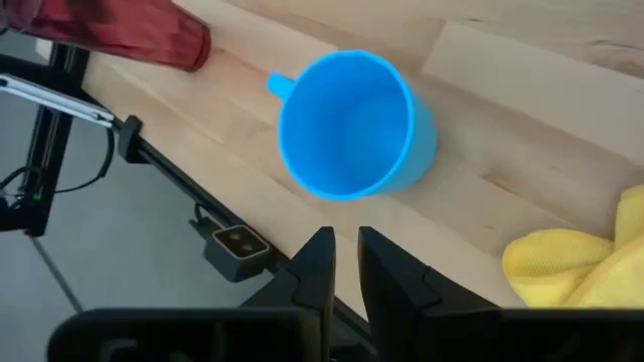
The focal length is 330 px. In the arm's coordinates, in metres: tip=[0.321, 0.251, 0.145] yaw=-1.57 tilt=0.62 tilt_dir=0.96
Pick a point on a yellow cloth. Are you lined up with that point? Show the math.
Yellow cloth: at (574, 255)
Spot straight below the gripper: (441, 205)
Error right in the image ~ 0.081 m
Error up in the image ~ -0.028 m
Image right, in the arm's axes = (cos(yaw), sin(yaw)) = (cos(-1.57), sin(-1.57)) = (0.001, -1.000)
Image up, in the arm's axes = (-sin(yaw), cos(yaw)) = (1.000, 0.001)
Move = error right * image right + error up * image up = 0.081 * (0.001, -1.000) + (-0.028) * (1.000, 0.001) = (-0.028, -0.081) m
Goal = tip + move = (0.321, 0.251) + (-0.028, -0.081) = (0.293, 0.170) m
Length of the move = sqrt((-0.028)**2 + (-0.081)**2) = 0.086 m
Lined up (within 0.02 m)? 0.086 >= 0.02, so no
